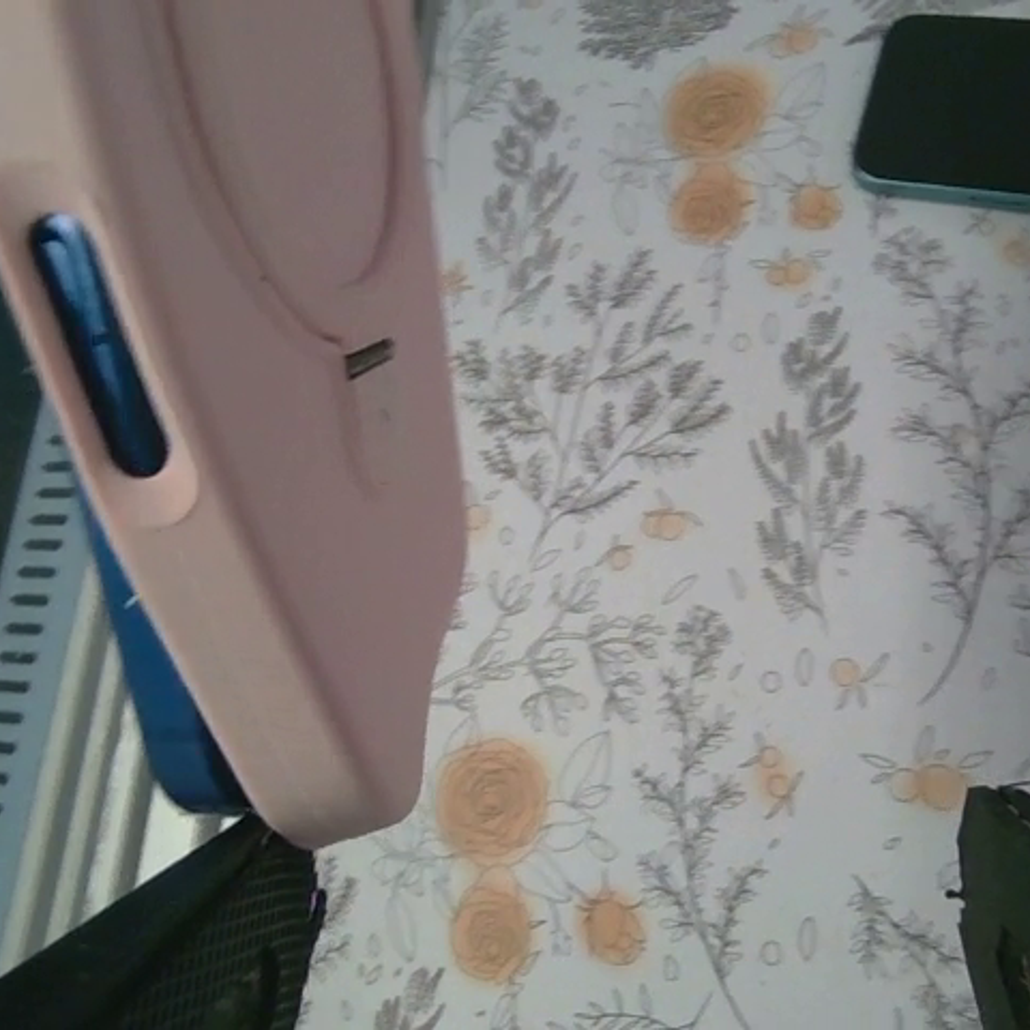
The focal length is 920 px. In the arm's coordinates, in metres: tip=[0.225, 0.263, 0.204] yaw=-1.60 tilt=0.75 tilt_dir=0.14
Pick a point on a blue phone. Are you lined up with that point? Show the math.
Blue phone: pixel (52, 245)
Where the gripper would land if lowered straight down: (760, 820)
Error right in the picture: about -0.033 m
Error up in the picture: about 0.043 m
Picture right, in the arm's axes = (cos(yaw), sin(yaw)) = (cos(-1.60), sin(-1.60)) = (-0.029, -1.000)
Picture up, in the arm's axes = (-sin(yaw), cos(yaw)) = (1.000, -0.029)
Move = error right * picture right + error up * picture up = -0.033 * (-0.029, -1.000) + 0.043 * (1.000, -0.029) = (0.044, 0.032) m
Goal = tip + move = (0.225, 0.263) + (0.044, 0.032) = (0.269, 0.295) m
Length of the move = sqrt(0.044^2 + 0.032^2) = 0.054 m
Lined up (within 0.02 m)? 0.054 >= 0.02, so no
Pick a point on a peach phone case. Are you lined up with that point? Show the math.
Peach phone case: pixel (198, 123)
Where the gripper would land if lowered straight down: (760, 820)
Error right in the picture: about -0.028 m
Error up in the picture: about 0.057 m
Picture right, in the arm's axes = (cos(yaw), sin(yaw)) = (cos(-1.60), sin(-1.60)) = (-0.029, -1.000)
Picture up, in the arm's axes = (-sin(yaw), cos(yaw)) = (1.000, -0.029)
Move = error right * picture right + error up * picture up = -0.028 * (-0.029, -1.000) + 0.057 * (1.000, -0.029) = (0.058, 0.026) m
Goal = tip + move = (0.225, 0.263) + (0.058, 0.026) = (0.283, 0.289) m
Length of the move = sqrt(0.058^2 + 0.026^2) = 0.064 m
Lined up (within 0.02 m)? 0.064 >= 0.02, so no
